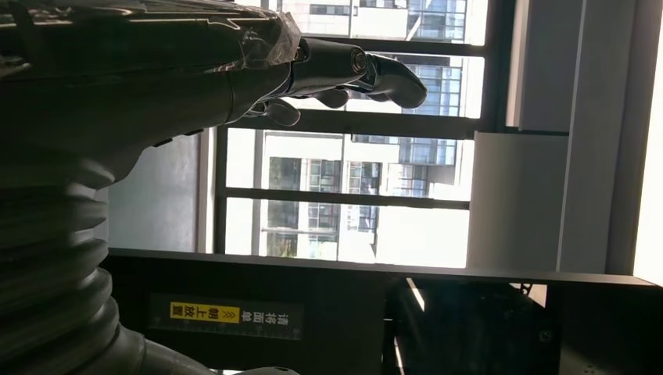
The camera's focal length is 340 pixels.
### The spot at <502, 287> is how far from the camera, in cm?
41.3

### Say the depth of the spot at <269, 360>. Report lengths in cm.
44.4

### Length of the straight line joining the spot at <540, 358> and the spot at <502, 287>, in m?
0.096

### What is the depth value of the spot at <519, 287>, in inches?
16.2

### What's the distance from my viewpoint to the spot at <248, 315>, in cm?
44.4

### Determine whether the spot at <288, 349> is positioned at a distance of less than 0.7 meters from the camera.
Yes

